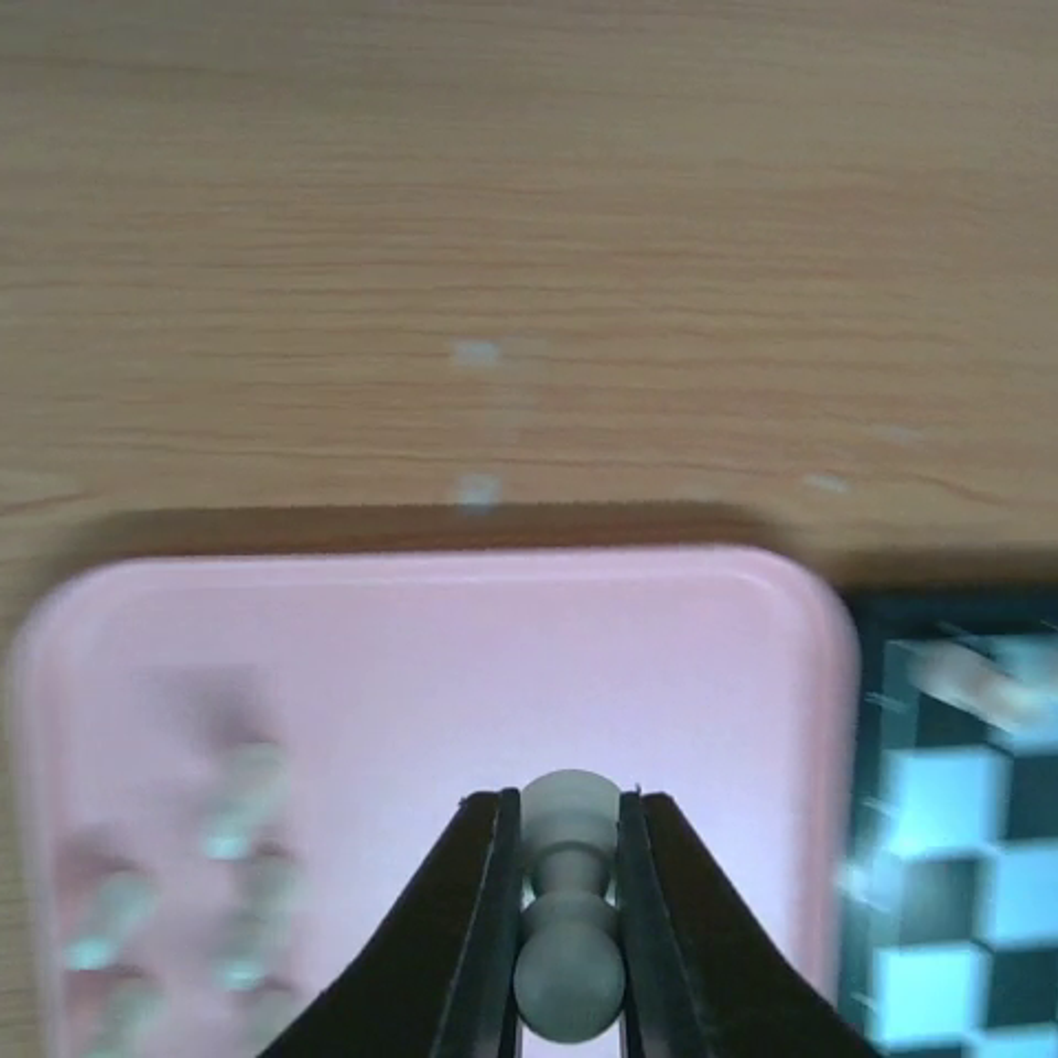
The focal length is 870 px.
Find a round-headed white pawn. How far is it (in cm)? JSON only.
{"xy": [252, 792], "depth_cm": 23.9}
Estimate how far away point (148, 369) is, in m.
0.221
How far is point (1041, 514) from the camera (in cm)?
26.0
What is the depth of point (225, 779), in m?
0.238
